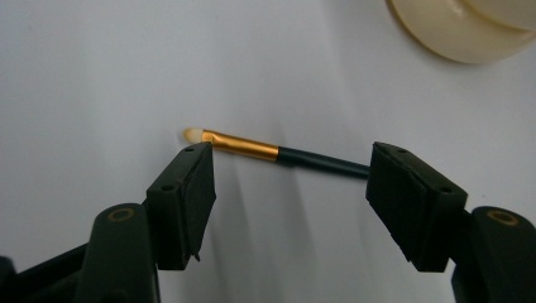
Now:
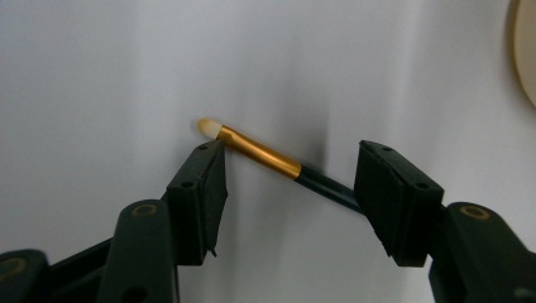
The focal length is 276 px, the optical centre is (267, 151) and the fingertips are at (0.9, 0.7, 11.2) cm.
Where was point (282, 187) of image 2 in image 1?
[277, 177]
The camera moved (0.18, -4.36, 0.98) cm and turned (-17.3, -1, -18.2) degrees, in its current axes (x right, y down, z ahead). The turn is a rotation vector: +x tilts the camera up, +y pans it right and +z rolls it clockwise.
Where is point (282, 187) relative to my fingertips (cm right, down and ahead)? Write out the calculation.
Same point in image 1: (277, 177)
Lens distortion: small
Corrected for the turn = (277, 177) rotated by (17.3, 1, 18.2) degrees = (287, 97)
Disparity in y = 97 - 187 = -90 px
Pixels from centre = 97 - 151 = -54 px
Depth = (focal length × move down - pixels from centre × move ahead) / disparity = (276 × (-4.36) - (-54) × 0.98) / (-90) = (-1203.36 - (-52.92)) / (-90) = -1150.44 / (-90) = 12.8 cm
Right of the camera = (x - centre x) × depth / focal length = (282 - 267) × 12.8 / 276 = 0.7 cm
Down from the camera = (y - centre y) × depth / focal length = (187 - 151) × 12.8 / 276 = 1.7 cm
From the fingertips = (right, down, depth) - fingertips = (0.7, 1.7, 12.8) - (0.9, 0.7, 11.2) = (-0.2, 1.0, 1.6) cm
Between the fingers? maybe
